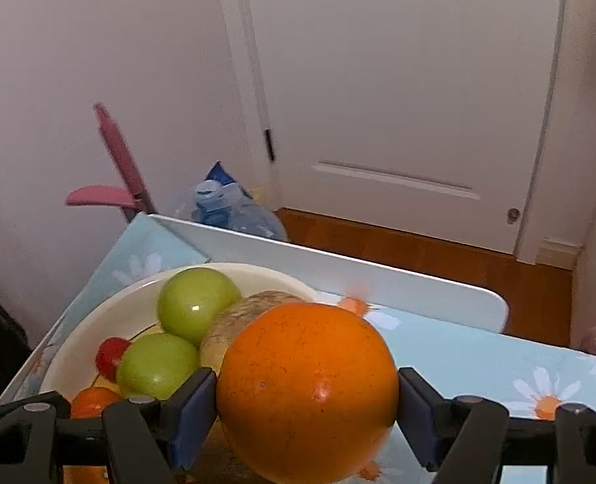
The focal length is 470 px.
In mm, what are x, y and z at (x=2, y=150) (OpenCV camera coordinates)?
(-484, -155, 673)

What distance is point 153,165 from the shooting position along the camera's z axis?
1061mm

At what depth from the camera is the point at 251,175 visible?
1.487m

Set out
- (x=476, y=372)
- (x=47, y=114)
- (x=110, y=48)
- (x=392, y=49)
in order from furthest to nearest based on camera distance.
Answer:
(x=392, y=49), (x=110, y=48), (x=47, y=114), (x=476, y=372)

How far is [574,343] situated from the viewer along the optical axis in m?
1.060

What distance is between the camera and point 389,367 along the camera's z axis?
0.127 meters

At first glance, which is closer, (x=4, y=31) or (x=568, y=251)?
(x=4, y=31)

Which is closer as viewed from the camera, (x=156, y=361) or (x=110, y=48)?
(x=156, y=361)

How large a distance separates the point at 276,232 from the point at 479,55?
0.612 metres

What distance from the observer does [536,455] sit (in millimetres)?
81

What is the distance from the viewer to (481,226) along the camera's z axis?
4.325 ft

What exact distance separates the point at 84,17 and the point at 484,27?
2.703 feet

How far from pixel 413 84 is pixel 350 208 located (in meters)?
0.480

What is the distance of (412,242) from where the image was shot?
143.8 cm

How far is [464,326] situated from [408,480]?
11.1 cm

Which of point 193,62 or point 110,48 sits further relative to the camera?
point 193,62

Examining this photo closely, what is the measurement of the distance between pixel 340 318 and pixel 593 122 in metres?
1.115

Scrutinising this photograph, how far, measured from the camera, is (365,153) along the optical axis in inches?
51.78

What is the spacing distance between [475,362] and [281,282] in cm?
13.5

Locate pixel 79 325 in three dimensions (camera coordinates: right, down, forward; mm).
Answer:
(-146, 55, 295)

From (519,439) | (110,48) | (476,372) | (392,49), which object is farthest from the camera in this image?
(392,49)

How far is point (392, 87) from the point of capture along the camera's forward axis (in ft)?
3.737

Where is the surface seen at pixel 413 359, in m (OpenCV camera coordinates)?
(0.073, 0.074, 0.292)
